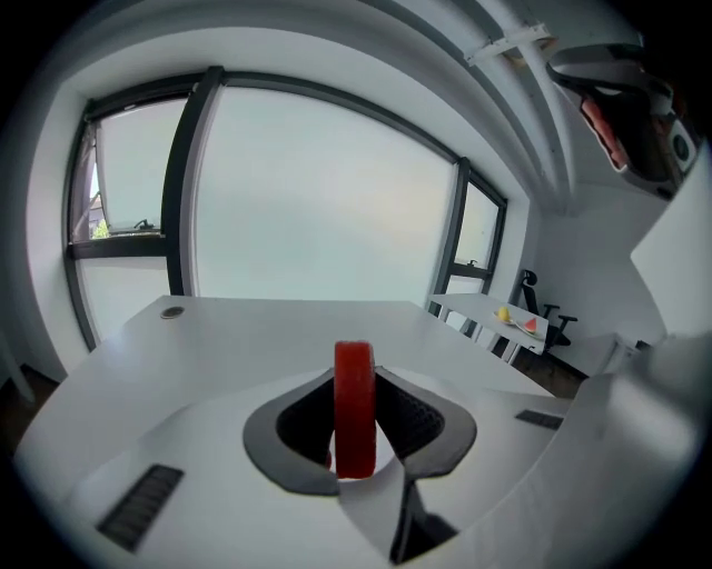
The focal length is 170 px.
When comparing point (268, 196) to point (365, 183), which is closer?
point (268, 196)

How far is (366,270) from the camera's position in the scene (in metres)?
1.019

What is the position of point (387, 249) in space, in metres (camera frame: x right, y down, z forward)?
(0.196, -0.224, 1.029)

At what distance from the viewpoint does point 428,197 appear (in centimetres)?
102.9

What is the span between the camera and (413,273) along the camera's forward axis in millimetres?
1186

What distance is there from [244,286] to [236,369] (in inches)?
25.88

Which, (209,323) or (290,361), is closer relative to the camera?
(290,361)

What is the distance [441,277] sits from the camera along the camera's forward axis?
1.242 metres

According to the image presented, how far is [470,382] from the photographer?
275 mm

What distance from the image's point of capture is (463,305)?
0.778 m

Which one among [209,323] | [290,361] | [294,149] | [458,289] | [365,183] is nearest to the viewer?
[290,361]

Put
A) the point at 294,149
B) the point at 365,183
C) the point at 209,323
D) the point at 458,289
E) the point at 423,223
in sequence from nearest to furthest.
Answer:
the point at 209,323 → the point at 294,149 → the point at 365,183 → the point at 423,223 → the point at 458,289

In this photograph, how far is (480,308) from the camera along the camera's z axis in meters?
0.769

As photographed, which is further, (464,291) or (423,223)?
(464,291)

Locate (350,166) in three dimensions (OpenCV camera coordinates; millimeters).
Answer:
(-29, -631, 779)

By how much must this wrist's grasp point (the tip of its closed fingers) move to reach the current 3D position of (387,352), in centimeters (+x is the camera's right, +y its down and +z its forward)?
(6.0, 9.5, 23.9)

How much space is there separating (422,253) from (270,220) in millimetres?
991

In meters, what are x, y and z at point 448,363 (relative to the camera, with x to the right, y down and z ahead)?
(0.208, 0.178, 0.330)

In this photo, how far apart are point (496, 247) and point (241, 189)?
2.151 metres

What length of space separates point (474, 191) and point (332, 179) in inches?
47.18

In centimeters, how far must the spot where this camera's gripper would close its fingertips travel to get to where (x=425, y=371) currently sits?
26.3

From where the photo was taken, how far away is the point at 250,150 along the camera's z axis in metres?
0.570

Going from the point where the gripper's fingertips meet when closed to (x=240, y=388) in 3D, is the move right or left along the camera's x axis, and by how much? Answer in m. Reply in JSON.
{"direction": "left", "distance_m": 0.184}

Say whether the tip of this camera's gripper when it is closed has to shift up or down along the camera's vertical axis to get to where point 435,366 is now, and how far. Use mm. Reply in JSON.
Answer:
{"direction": "down", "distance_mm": 122}

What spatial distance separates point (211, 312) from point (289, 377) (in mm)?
302

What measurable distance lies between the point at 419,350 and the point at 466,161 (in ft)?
4.556

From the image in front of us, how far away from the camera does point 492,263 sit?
1474 millimetres
